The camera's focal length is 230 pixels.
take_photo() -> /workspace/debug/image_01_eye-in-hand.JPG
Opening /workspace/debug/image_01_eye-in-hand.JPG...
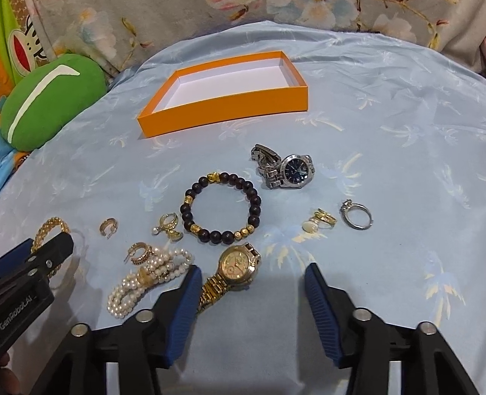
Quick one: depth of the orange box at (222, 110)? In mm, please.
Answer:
254 mm
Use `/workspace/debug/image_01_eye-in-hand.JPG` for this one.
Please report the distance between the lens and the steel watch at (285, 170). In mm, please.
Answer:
168 mm
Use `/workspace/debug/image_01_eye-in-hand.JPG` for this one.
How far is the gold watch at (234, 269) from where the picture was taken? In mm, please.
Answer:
125 mm
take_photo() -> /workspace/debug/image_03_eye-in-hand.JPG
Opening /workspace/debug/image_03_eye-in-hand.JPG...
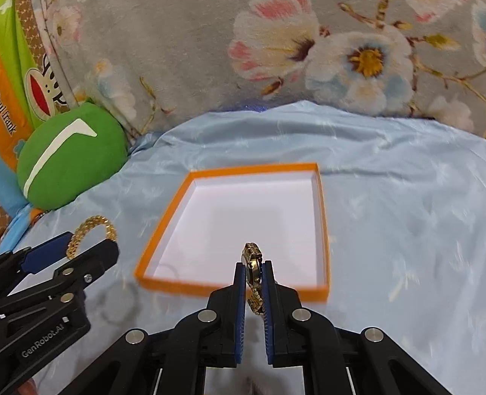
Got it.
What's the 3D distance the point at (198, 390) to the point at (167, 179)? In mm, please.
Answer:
425 mm
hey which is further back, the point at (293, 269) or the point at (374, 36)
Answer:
the point at (374, 36)
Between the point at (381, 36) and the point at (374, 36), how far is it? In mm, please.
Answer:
15 mm
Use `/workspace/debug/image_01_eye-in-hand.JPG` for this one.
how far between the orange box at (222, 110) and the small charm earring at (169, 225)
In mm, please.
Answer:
153 mm
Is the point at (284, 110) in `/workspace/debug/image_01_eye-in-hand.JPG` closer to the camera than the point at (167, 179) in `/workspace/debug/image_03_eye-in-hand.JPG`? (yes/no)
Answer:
yes
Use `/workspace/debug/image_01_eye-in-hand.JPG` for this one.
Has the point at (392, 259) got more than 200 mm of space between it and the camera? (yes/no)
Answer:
no
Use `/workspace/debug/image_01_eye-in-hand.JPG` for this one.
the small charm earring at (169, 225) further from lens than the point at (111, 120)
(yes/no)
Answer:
no
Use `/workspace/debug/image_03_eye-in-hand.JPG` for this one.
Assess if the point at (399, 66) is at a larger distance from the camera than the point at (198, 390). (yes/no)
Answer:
yes
